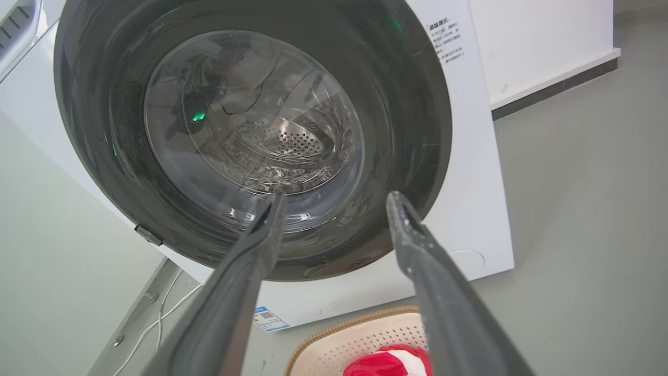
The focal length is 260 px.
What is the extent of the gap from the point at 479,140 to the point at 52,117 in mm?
594

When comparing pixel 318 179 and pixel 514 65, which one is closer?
pixel 318 179

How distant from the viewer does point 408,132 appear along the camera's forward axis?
29.4 cm

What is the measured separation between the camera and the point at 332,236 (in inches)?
16.10

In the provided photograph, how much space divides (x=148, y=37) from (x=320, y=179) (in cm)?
27.8

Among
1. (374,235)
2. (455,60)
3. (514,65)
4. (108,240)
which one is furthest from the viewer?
(108,240)

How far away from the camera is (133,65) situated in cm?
28.7

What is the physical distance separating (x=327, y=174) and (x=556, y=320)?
46.8cm

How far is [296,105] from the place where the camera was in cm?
36.1

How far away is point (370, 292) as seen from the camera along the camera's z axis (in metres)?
0.554

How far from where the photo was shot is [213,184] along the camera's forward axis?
426 millimetres

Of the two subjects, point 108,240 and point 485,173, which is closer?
point 485,173

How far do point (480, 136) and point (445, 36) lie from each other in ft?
0.432

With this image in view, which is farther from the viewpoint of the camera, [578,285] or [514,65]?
[514,65]

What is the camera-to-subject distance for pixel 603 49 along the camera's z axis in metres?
0.675

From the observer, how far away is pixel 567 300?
0.439 metres

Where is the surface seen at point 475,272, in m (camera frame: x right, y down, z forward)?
(0.282, 0.170, 0.501)

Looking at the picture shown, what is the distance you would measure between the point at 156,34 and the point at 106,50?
0.062 meters

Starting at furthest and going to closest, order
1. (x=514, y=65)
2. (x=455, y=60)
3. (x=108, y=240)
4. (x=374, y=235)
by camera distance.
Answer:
(x=108, y=240) → (x=514, y=65) → (x=374, y=235) → (x=455, y=60)

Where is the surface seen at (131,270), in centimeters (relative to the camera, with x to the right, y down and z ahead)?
(-87.0, 36.4, 109.9)

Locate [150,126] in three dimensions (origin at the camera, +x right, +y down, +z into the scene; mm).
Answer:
(-245, -81, 344)

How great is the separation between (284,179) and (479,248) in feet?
1.222

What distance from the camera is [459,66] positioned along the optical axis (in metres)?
0.281
